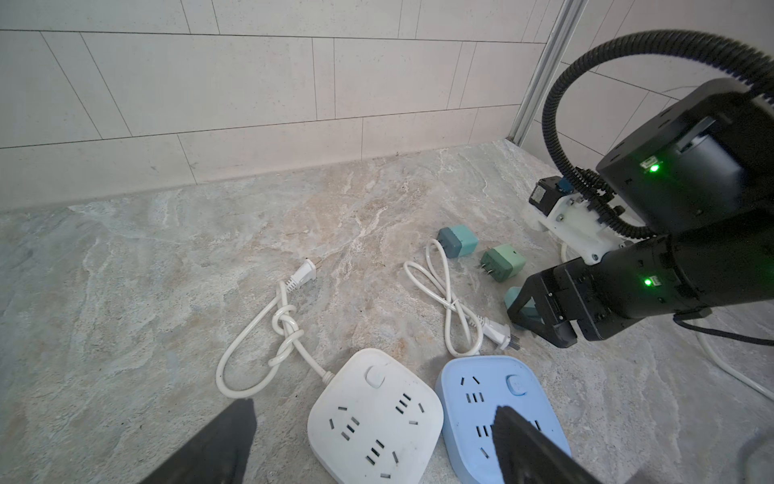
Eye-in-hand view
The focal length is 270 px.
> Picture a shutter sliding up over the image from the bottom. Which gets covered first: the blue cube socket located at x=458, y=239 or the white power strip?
the white power strip
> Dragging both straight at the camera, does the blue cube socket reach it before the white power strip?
no
